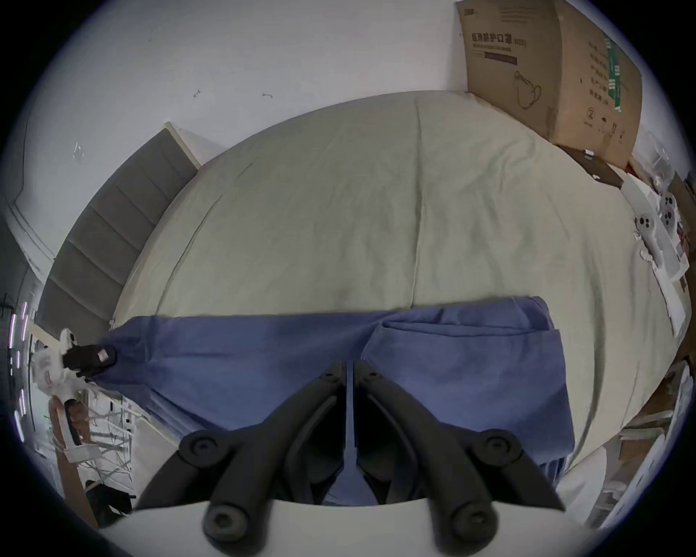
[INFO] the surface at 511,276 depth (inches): 6.7
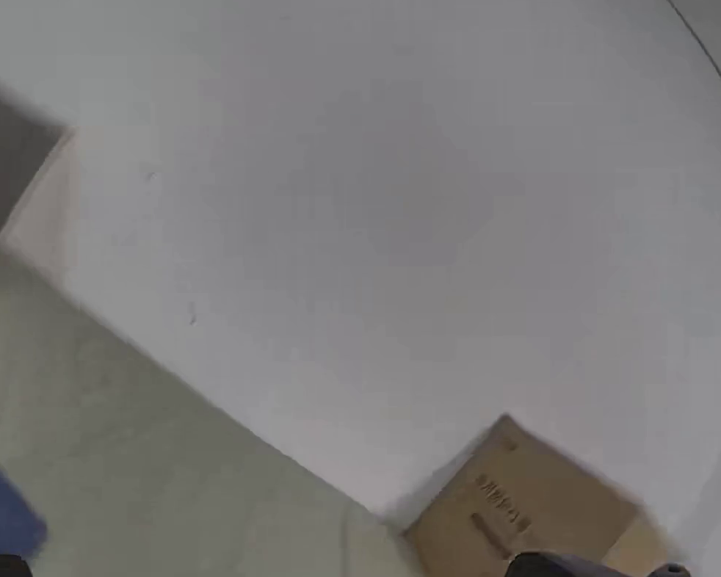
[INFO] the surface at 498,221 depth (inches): 47.2
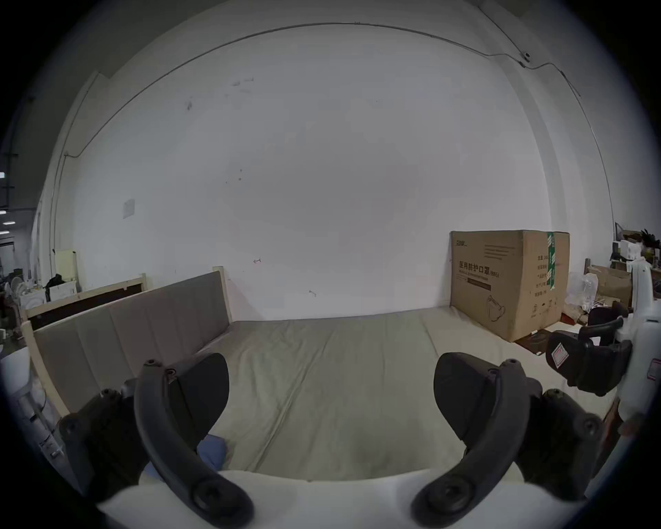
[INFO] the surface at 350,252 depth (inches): 45.3
